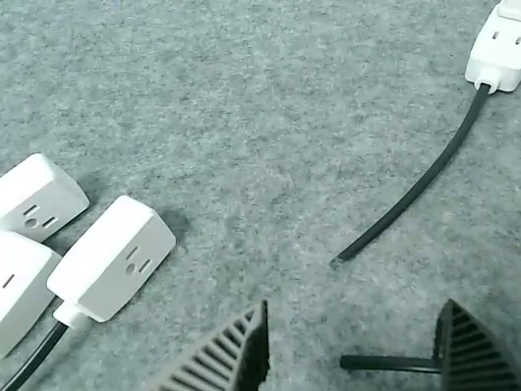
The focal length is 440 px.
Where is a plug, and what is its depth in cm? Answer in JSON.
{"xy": [114, 257], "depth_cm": 17.3}
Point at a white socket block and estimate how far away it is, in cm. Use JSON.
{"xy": [27, 262], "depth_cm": 18.5}
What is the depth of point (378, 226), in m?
0.193
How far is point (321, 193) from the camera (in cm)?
20.6
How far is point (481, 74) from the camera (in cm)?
21.5
